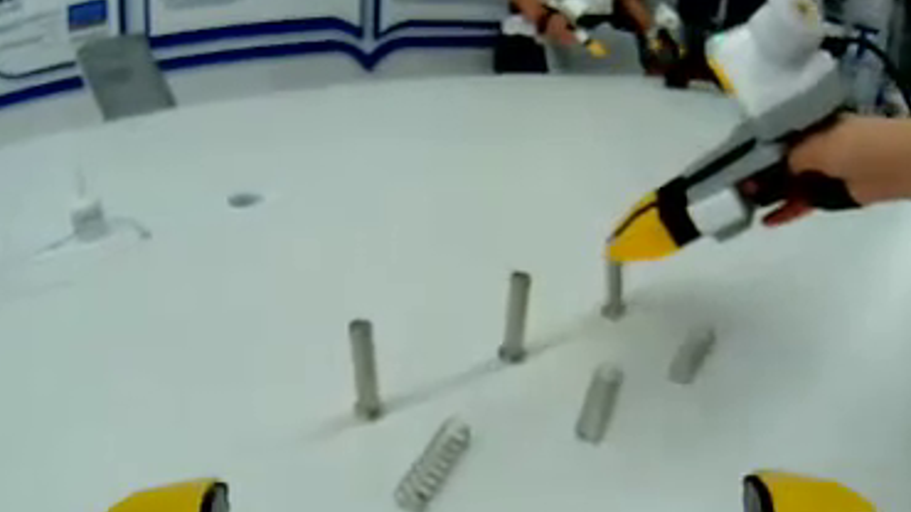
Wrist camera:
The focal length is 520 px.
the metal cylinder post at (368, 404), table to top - 6 cm
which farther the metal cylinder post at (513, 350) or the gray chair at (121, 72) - The gray chair
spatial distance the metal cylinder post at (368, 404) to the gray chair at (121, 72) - 148 cm
